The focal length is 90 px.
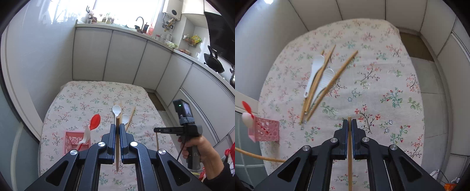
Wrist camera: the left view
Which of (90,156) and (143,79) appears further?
(143,79)

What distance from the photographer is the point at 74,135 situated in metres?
0.232

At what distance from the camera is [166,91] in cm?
108.4

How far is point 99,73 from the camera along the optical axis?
1046 mm

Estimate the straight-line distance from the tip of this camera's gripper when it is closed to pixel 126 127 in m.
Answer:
0.284

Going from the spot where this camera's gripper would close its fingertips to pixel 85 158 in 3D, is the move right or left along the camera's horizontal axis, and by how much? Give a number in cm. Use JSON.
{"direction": "left", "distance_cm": 2.8}

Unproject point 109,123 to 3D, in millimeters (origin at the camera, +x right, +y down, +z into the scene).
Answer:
(-41, 93, 401)

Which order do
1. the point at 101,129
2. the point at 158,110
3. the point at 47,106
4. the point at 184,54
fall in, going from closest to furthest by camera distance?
the point at 101,129 < the point at 47,106 < the point at 184,54 < the point at 158,110

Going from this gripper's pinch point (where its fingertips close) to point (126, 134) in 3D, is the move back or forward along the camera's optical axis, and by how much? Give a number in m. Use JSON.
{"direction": "back", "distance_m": 0.030}

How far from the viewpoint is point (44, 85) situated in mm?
419

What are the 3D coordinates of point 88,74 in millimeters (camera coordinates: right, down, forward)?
(-360, -355, 1031)

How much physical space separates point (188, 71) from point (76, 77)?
132.5 cm

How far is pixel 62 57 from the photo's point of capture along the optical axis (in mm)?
604

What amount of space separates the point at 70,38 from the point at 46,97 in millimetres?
619

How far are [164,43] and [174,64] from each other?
1.711 ft

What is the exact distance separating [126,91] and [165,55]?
2.777ft

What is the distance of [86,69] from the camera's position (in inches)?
38.71

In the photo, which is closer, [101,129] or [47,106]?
[101,129]

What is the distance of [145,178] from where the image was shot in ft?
0.135

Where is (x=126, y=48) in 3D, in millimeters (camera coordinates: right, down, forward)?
(96, -604, 877)

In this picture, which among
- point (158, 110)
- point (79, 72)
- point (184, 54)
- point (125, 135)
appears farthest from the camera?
point (158, 110)

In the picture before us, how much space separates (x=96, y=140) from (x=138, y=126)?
0.683ft

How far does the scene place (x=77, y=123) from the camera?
35.7 cm

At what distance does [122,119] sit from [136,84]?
0.880 meters

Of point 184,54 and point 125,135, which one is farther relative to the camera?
point 184,54

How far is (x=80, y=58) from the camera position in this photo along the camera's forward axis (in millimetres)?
880

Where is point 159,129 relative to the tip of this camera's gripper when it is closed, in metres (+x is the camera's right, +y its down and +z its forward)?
(0.125, 0.044, 0.112)
